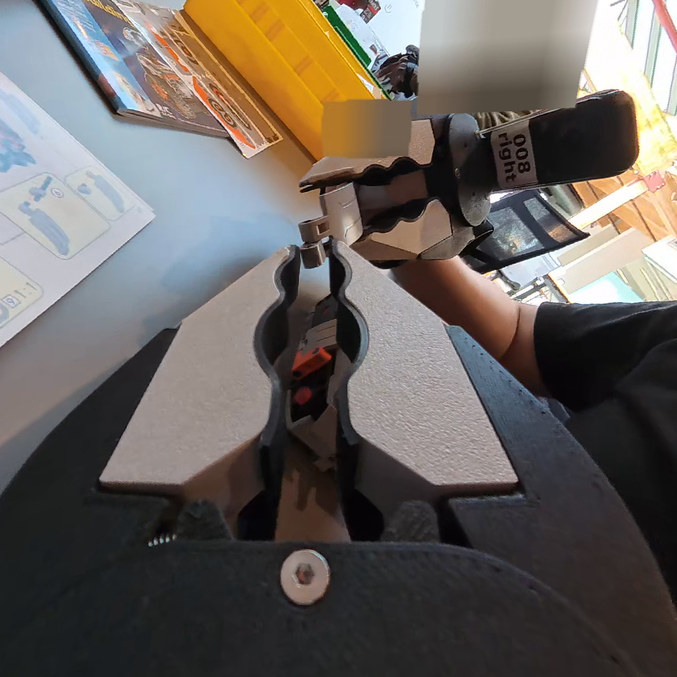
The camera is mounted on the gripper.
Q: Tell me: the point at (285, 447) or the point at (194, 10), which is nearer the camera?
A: point at (285, 447)
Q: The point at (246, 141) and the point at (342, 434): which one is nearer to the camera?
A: point at (342, 434)
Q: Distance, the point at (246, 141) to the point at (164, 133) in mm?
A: 111
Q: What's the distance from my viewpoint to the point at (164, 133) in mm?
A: 258
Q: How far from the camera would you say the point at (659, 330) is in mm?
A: 395
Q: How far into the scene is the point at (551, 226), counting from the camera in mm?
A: 1362
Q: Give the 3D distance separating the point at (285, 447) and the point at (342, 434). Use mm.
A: 135
